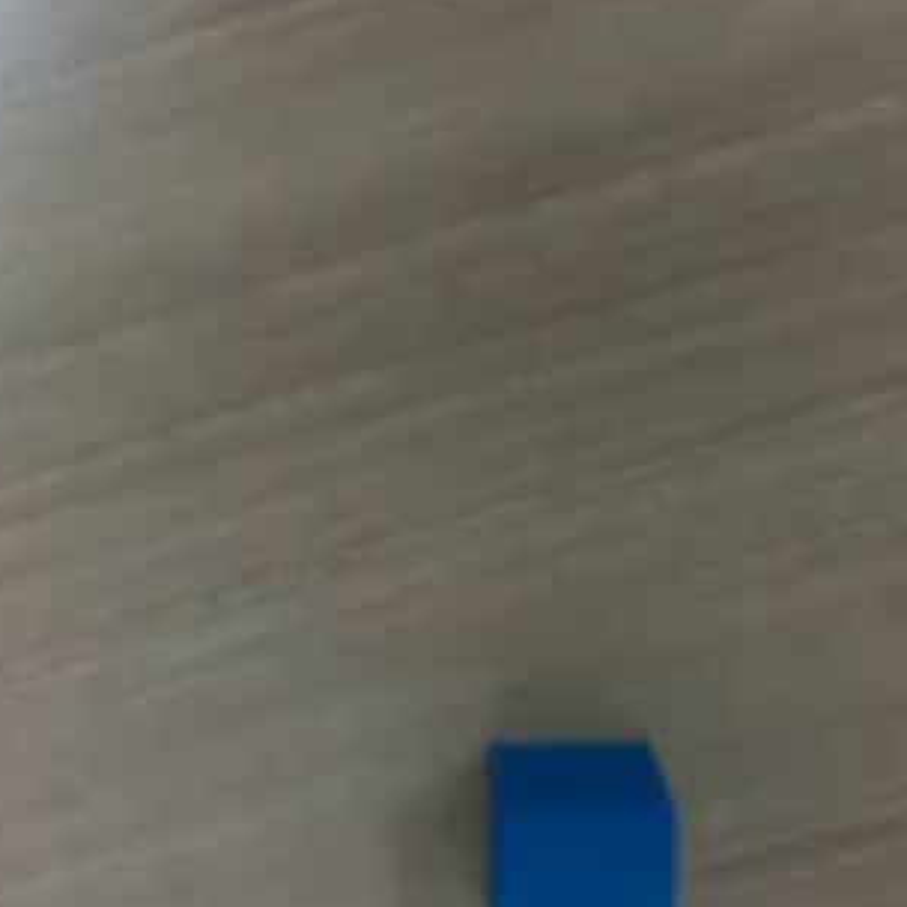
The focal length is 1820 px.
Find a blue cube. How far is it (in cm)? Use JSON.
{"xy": [580, 807], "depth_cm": 25.4}
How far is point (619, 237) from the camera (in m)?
0.27
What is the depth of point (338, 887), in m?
0.28
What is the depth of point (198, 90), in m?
0.26
